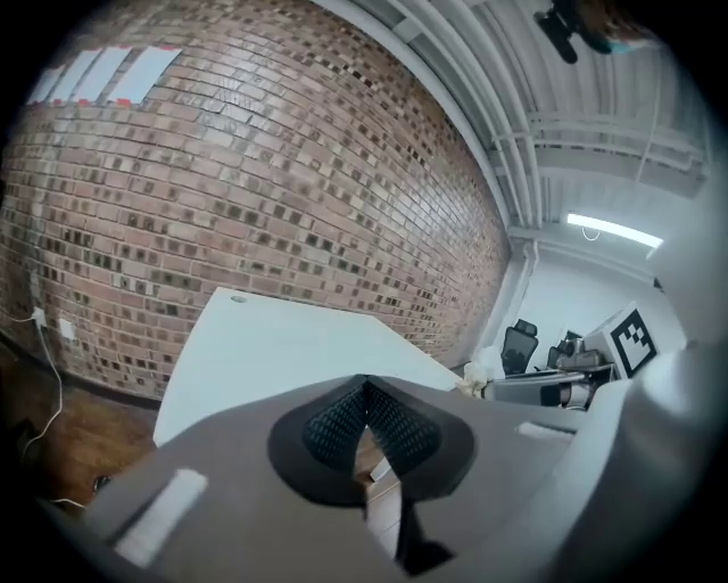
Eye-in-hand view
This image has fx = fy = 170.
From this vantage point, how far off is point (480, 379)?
14.1 cm.

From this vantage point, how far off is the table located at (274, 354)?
35.1 cm.

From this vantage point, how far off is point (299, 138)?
53.2 cm.

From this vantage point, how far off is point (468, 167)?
118.8 cm.

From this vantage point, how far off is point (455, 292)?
159.6 cm.

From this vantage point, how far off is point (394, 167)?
80.7 cm.

